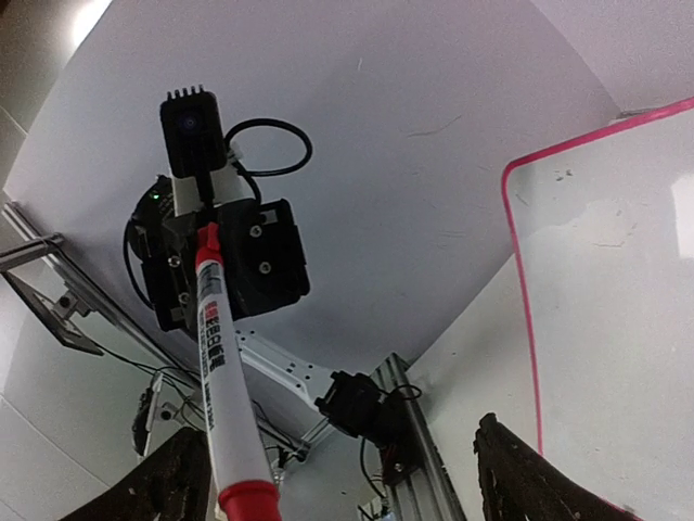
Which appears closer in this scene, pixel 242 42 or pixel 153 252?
pixel 153 252

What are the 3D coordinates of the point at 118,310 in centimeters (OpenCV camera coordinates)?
(-45.5, 10.5, 67.9)

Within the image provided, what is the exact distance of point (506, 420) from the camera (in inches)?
16.61

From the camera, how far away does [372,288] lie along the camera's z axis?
27.85 inches

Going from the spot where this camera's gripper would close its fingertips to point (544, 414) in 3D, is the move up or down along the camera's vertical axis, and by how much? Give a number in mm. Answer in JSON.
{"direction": "down", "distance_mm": 83}

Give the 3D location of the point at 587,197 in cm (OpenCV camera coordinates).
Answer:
(15.2, -3.9, 19.2)

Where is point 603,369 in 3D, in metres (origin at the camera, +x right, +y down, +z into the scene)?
(0.184, 0.076, 0.207)

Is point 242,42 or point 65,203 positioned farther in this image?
point 65,203

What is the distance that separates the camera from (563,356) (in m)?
0.243

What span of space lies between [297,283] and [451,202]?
0.521 m

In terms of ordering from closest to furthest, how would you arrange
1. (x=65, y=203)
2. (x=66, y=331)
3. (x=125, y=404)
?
(x=66, y=331), (x=65, y=203), (x=125, y=404)

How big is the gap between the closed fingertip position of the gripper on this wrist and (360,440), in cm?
63.3

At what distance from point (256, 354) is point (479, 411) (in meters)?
0.349

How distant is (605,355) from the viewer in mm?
204

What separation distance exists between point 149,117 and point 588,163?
688 millimetres

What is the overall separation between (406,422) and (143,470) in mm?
561

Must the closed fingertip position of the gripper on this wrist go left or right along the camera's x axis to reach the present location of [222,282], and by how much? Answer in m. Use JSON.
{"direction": "left", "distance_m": 0.039}

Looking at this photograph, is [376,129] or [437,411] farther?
[376,129]

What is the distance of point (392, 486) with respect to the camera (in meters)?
0.483

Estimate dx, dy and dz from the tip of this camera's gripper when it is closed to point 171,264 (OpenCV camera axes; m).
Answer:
(-0.100, -0.049, 0.110)

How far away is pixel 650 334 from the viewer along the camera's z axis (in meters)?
0.167

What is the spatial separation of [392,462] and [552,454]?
29.2 cm

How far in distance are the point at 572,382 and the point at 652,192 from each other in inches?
6.25

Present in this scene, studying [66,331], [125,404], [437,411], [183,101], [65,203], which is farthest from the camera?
[125,404]

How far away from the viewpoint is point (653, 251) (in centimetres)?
15.6

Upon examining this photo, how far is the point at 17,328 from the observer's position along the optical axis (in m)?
1.032

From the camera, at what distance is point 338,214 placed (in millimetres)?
670
